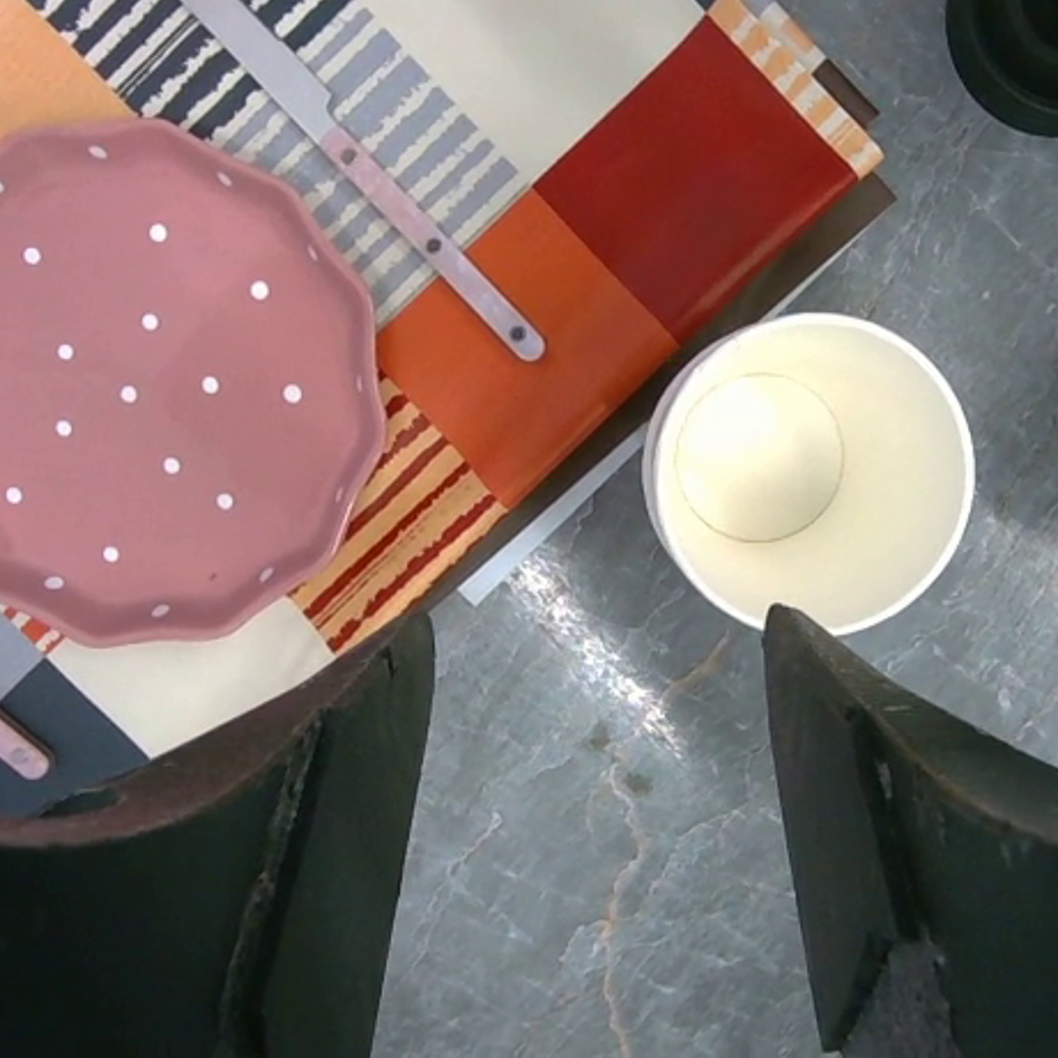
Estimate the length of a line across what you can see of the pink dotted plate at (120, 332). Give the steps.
True size ≈ 19.0 cm
Edge pixels: (15, 605), (232, 158)
Size in pixels = sqrt((232 - 15)^2 + (605 - 158)^2) = 497 px
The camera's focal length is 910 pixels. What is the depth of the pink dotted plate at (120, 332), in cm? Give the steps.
Depth = focal length * true size / size in pixels = 910 * 19.0 / 497 = 34.8 cm
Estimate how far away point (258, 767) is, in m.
0.083
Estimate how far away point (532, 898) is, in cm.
38.3
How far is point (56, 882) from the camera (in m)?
0.048
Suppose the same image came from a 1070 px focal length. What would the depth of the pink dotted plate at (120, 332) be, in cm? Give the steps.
Depth = focal length * true size / size in pixels = 1070 * 19.0 / 497 = 40.9 cm
